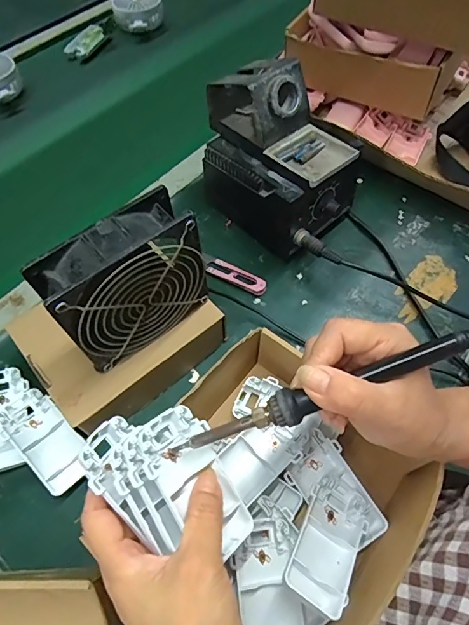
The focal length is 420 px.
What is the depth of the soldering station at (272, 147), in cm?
46.2
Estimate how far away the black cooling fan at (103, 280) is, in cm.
33.6
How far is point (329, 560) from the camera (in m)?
0.304
